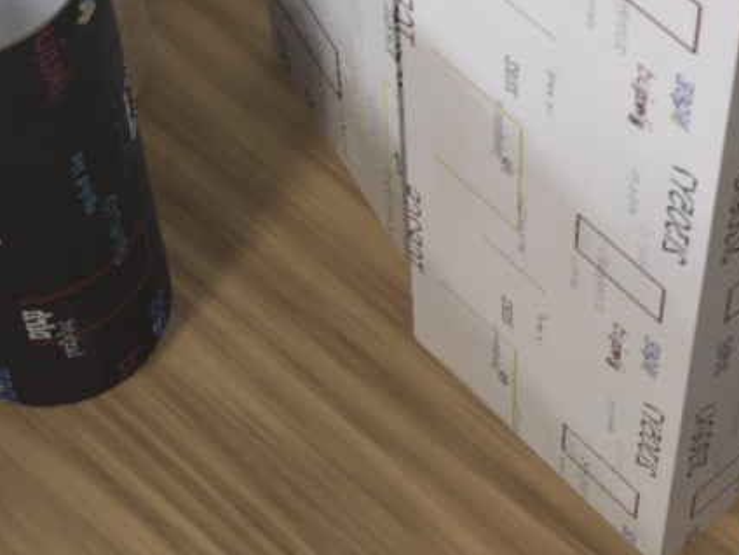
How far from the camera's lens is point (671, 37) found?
351 millimetres

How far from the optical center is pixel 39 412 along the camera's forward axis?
1.685ft

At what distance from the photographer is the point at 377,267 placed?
0.530 m

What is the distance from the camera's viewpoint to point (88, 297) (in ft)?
1.567

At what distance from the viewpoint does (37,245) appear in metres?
0.455

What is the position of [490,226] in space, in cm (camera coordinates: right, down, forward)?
(2.3, -1.0, 44.7)

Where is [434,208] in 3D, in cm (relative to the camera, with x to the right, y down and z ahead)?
(1.3, -1.4, 46.4)

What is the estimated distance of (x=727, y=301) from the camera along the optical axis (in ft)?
1.337

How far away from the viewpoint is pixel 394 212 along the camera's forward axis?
20.44 inches

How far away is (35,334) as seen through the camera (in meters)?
0.482

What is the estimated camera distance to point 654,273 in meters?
0.404

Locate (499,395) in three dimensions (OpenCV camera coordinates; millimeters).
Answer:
(27, 25, 499)
